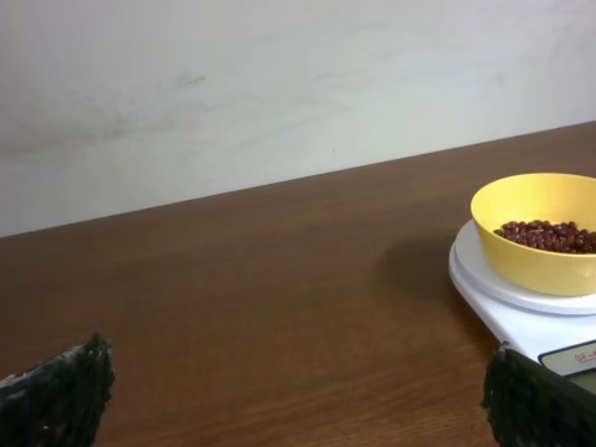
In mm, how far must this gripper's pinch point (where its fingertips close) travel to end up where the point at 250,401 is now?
224

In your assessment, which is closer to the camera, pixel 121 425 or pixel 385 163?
pixel 121 425

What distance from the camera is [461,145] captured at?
0.646 meters

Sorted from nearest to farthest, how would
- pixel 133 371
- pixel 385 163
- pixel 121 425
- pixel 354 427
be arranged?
pixel 354 427, pixel 121 425, pixel 133 371, pixel 385 163

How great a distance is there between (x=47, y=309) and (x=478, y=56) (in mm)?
648

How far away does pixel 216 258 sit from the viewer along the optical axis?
470 millimetres

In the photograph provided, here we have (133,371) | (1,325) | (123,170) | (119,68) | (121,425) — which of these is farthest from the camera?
(123,170)

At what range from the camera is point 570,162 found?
1.785ft

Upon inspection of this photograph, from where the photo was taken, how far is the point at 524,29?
573 mm

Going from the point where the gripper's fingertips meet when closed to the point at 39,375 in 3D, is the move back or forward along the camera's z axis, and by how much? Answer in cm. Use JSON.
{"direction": "back", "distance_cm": 2.2}

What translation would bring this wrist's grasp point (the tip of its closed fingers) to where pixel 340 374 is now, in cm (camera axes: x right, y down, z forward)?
(3.2, 8.0, 20.8)

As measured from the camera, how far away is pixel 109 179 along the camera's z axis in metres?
0.593

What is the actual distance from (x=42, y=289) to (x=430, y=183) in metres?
0.503

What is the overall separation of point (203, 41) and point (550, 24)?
497 millimetres

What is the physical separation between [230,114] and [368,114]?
20.3cm

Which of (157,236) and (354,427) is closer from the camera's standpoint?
(354,427)

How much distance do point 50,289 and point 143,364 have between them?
202 mm

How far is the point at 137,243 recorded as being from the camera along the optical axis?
0.529 m

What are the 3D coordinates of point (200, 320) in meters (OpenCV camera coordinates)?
(-0.091, 0.091, 0.379)

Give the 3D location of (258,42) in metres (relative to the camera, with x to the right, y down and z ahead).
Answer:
(-0.052, -0.241, 0.537)

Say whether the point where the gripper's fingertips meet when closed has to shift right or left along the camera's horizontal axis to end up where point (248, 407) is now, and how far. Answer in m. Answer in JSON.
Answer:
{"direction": "left", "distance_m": 0.036}

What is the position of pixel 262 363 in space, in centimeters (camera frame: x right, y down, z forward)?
(-2.8, 11.2, 32.4)

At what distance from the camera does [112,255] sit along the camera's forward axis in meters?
0.513

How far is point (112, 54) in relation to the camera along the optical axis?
0.518 metres

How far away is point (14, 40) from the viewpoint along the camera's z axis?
49.4 cm

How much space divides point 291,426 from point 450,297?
0.178m

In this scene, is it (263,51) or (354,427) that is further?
(263,51)
